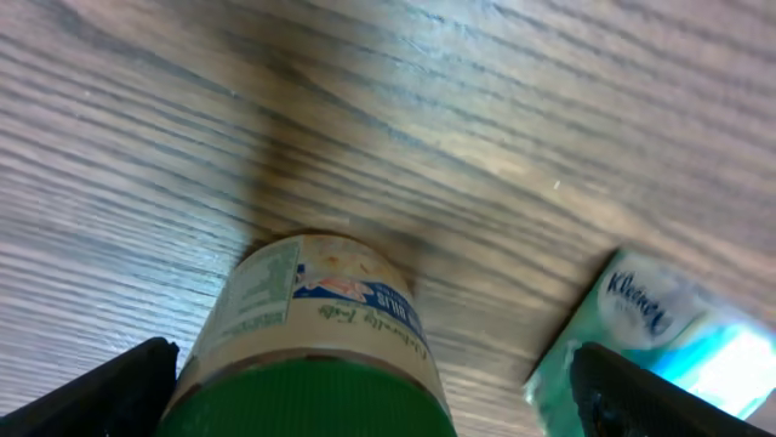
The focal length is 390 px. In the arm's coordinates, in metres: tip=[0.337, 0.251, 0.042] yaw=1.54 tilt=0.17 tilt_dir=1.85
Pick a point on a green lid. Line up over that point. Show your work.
Green lid: at (311, 401)
Going straight down, the gripper lands at: (364, 268)
Error right in the picture ≈ -0.015 m
Error up in the picture ≈ 0.014 m (measured parallel to the ground, though from here the point appears below the landing spot)
Picture right, in the arm's axes = (cos(yaw), sin(yaw)) = (cos(1.54), sin(1.54)) = (0.031, 1.000)
Picture up, in the arm's axes = (-sin(yaw), cos(yaw)) = (-1.000, 0.031)
Move = error right × picture right + error up × picture up = -0.015 × (0.031, 1.000) + 0.014 × (-1.000, 0.031) = (-0.014, -0.015) m
Goal = tip + move = (0.337, 0.251) + (-0.014, -0.015) = (0.323, 0.236) m
Distance to move = √((-0.014)² + (-0.015)²) = 0.021 m
Already lined up (within 0.02 m)? 0.021 ≥ 0.02, so no
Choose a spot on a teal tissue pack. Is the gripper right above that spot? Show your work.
Teal tissue pack: at (655, 328)
Going straight down, the gripper lands at: (364, 268)
Error right in the picture ≈ 0.085 m
Error up in the picture ≈ -0.007 m
Picture right, in the arm's axes = (cos(yaw), sin(yaw)) = (cos(1.54), sin(1.54)) = (0.031, 1.000)
Picture up, in the arm's axes = (-sin(yaw), cos(yaw)) = (-1.000, 0.031)
Move = error right × picture right + error up × picture up = 0.085 × (0.031, 1.000) + (-0.007) × (-1.000, 0.031) = (0.010, 0.085) m
Goal = tip + move = (0.337, 0.251) + (0.010, 0.085) = (0.347, 0.336) m
Distance to move = √(0.010² + 0.085²) = 0.086 m
Lined up (within 0.02 m)? 0.086 ≥ 0.02, so no
